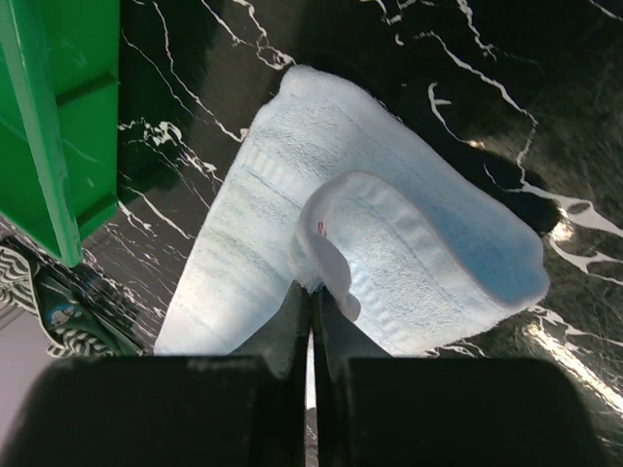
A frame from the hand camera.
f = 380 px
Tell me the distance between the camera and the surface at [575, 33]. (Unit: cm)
10.8 centimeters

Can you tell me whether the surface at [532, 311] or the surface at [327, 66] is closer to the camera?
the surface at [327, 66]

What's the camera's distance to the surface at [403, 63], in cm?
13.7 centimeters

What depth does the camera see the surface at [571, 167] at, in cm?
13.2 centimeters

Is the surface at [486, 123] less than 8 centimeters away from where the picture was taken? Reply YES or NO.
NO

